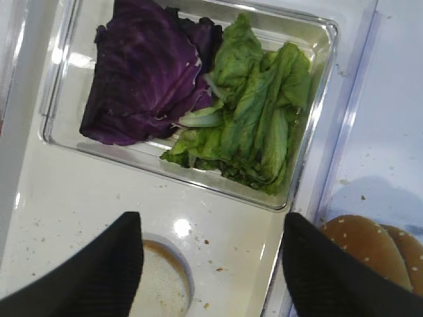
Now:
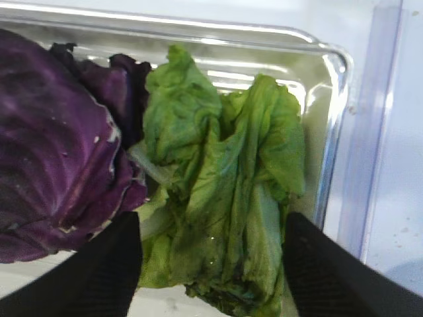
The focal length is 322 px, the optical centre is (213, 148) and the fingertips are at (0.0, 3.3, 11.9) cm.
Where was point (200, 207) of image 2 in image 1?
[243, 111]
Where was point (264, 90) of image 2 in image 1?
[290, 50]
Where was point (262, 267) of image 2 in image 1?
[272, 159]
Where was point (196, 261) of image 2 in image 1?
[235, 145]
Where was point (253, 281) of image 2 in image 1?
[266, 168]
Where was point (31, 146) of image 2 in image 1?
[146, 65]
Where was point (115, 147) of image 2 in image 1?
[197, 70]
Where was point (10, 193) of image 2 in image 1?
[126, 94]
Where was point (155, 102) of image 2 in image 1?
[224, 47]
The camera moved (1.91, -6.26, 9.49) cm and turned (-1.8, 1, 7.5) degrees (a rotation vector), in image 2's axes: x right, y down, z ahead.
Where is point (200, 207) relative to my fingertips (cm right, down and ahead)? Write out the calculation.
Match in image 1: (243, 111)
Lens distortion: small
With the camera's turn undone = (243, 111) rotated by (1.8, -1, -7.5) degrees = (232, 98)
Parallax in y = 98 - 207 = -109 px
Pixels from centre = 98 - 148 = -50 px
Depth = (focal length × move down - pixels from centre × move ahead) / parallax = (322 × (-6.26) - (-50) × 9.49) / (-109) = (-2015.72 - (-474.5)) / (-109) = -1541.22 / (-109) = 14.1 cm
Right of the camera = (x - centre x) × depth / focal length = (200 - 213) × 14.1 / 322 = -0.6 cm
Down from the camera = (y - centre y) × depth / focal length = (207 - 148) × 14.1 / 322 = 2.6 cm
From the fingertips = (right, down, depth) - fingertips = (-0.6, 2.6, 14.1) - (0.0, 3.3, 11.9) = (-0.6, -0.7, 2.2) cm
Would the fingertips close on that exact spot? no
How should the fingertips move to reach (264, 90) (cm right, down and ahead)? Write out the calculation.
Match in image 1: (290, 50)
Lens distortion: small
With the camera's turn undone = (290, 50) rotated by (1.8, -1, -7.5) degrees = (271, 30)
Parallax in y = 30 - 90 = -60 px
Pixels from centre = 30 - 148 = -118 px
Depth = (focal length × move down - pixels from centre × move ahead) / parallax = (322 × (-6.26) - (-118) × 9.49) / (-60) = (-2015.72 - (-1119.82)) / (-60) = -895.9 / (-60) = 14.9 cm
Right of the camera = (x - centre x) × depth / focal length = (264 - 213) × 14.9 / 322 = 2.4 cm
Down from the camera = (y - centre y) × depth / focal length = (90 - 148) × 14.9 / 322 = -2.7 cm
From the fingertips = (right, down, depth) - fingertips = (2.4, -2.7, 14.9) - (0.0, 3.3, 11.9) = (2.4, -6.0, 3.0) cm
Would the fingertips close on that exact spot? no
